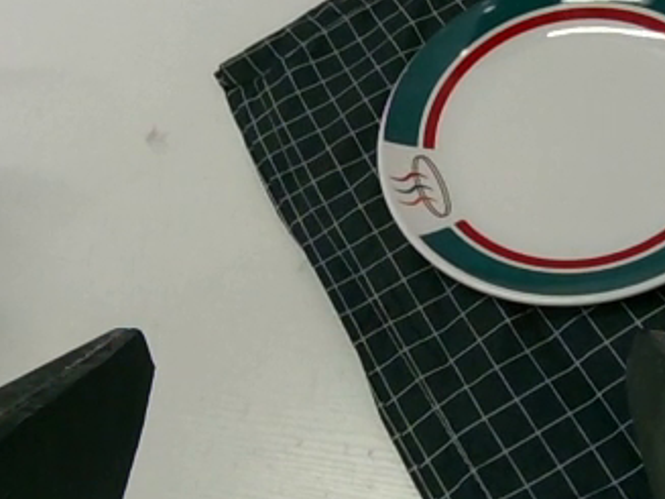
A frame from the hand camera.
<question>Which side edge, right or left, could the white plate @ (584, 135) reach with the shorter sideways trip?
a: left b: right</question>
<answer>b</answer>
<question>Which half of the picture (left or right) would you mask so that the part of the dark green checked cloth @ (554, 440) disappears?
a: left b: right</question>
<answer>b</answer>
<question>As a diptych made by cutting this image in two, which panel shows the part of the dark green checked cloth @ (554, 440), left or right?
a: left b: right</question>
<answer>b</answer>
